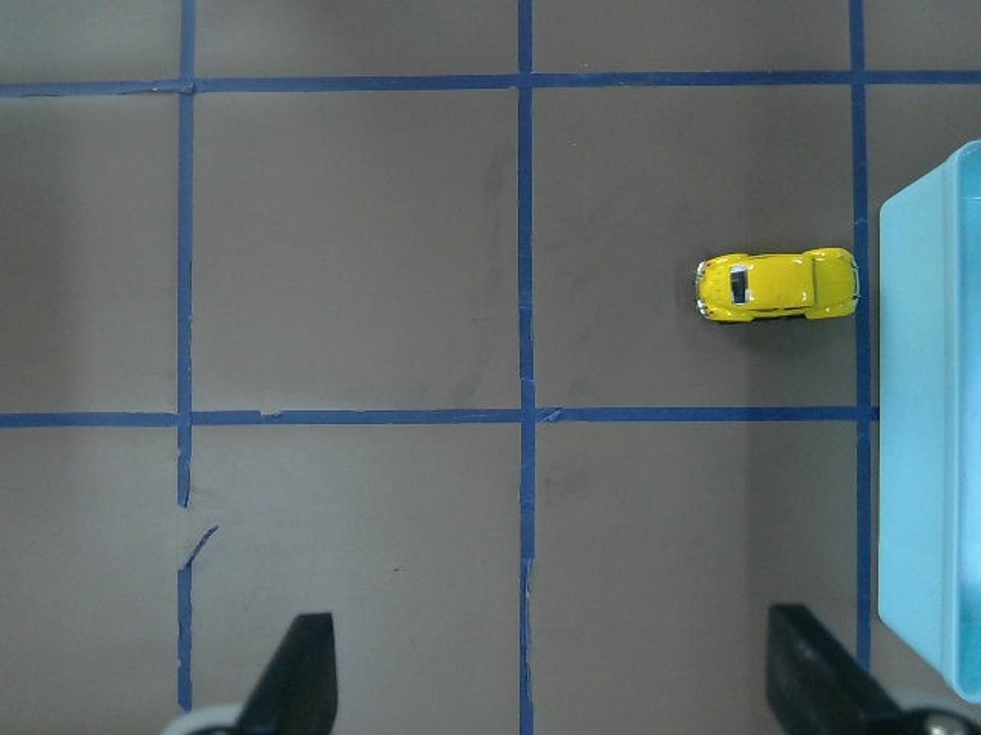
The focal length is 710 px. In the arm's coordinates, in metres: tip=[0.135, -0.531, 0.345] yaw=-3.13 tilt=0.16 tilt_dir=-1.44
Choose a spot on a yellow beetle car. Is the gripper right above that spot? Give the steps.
Yellow beetle car: pixel (813, 284)
Spot straight below the gripper: (522, 479)
Error right in the picture ≈ 0.196 m
Error up in the picture ≈ 0.132 m
Picture right, in the arm's axes = (cos(yaw), sin(yaw)) = (cos(-3.13), sin(-3.13)) = (-1.000, -0.012)
Picture up, in the arm's axes = (-sin(yaw), cos(yaw)) = (0.012, -1.000)
Move = error right × picture right + error up × picture up = 0.196 × (-1.000, -0.012) + 0.132 × (0.012, -1.000) = (-0.194, -0.134) m
Goal = tip + move = (0.135, -0.531) + (-0.194, -0.134) = (-0.059, -0.665) m
Distance to move = √((-0.194)² + (-0.134)²) = 0.236 m
Lined up (within 0.02 m)? 0.236 ≥ 0.02, so no
